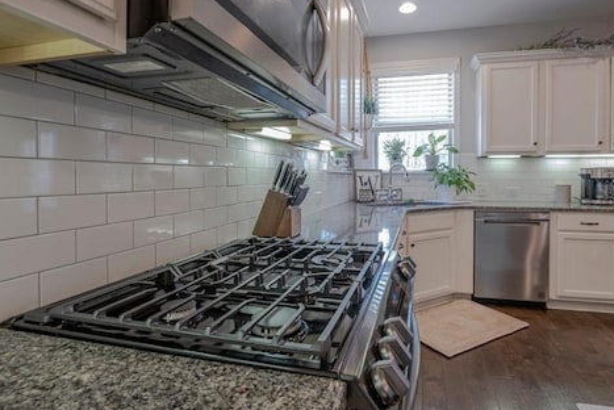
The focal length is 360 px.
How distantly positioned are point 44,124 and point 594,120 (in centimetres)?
377

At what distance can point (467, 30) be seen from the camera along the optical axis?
11.2ft

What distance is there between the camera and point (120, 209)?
947 millimetres

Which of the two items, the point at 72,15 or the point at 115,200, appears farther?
the point at 115,200

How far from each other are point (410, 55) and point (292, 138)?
245cm

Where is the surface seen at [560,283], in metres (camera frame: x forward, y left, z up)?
(2.84, -2.10, -0.64)

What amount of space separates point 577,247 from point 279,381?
10.5ft

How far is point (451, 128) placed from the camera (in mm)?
3582

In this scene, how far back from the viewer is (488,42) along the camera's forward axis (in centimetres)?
338

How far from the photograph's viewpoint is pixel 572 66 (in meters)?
2.90

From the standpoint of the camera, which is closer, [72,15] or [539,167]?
[72,15]

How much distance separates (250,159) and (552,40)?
125 inches

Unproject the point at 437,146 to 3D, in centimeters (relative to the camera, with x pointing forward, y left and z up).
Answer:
(360, -137, 62)

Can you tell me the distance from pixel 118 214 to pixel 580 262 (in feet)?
10.8

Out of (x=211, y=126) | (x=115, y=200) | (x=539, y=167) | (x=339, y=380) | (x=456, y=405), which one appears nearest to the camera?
(x=339, y=380)

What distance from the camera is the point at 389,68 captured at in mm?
3640

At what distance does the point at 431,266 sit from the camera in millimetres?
2908

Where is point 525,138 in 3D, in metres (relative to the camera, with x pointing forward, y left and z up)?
(3.08, -2.00, 0.61)

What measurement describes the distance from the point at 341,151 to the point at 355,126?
0.61 metres

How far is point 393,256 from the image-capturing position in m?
1.27

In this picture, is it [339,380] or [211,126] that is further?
[211,126]

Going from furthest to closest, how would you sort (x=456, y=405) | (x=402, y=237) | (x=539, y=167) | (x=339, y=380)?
(x=539, y=167), (x=402, y=237), (x=456, y=405), (x=339, y=380)

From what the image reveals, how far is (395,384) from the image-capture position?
54 cm
